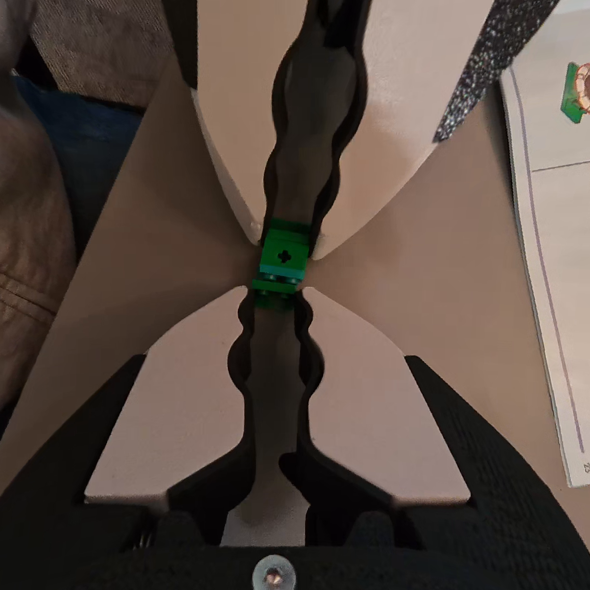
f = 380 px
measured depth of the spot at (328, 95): 0.159 m
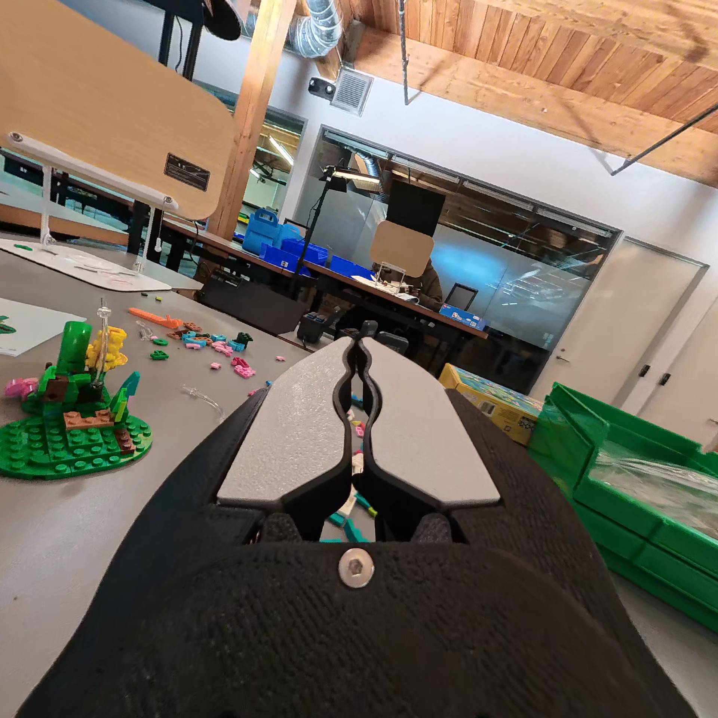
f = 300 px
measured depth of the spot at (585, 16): 2.073 m
